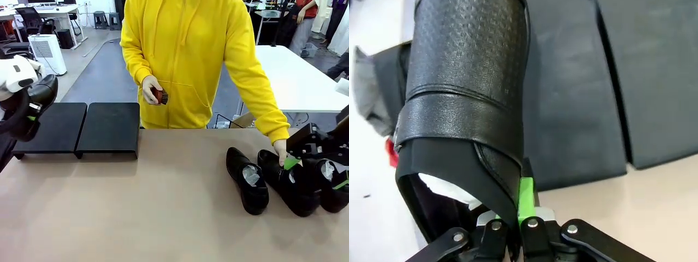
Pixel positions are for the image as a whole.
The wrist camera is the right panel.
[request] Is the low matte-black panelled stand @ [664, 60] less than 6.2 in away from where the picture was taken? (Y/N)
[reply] N
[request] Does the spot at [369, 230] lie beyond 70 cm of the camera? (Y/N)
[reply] Y
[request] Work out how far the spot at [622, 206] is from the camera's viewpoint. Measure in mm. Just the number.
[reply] 325
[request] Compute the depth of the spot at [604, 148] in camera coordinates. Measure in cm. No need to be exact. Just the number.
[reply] 27
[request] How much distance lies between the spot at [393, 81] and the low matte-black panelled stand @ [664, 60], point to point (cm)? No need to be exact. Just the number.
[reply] 66
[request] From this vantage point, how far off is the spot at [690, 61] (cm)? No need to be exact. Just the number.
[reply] 24
